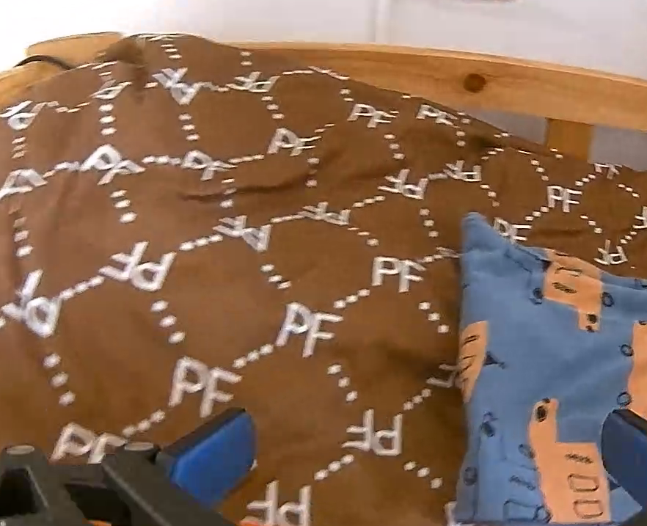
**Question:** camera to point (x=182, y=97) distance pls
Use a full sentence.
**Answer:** The range from the camera to point (x=182, y=97) is 38.4 cm.

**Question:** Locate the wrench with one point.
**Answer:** I'd need a view that shows the wrench, and this one doesn't.

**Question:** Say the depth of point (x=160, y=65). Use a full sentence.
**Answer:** The camera sees point (x=160, y=65) at a depth of 38.2 cm.

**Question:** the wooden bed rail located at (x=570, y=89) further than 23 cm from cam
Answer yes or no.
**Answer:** Yes

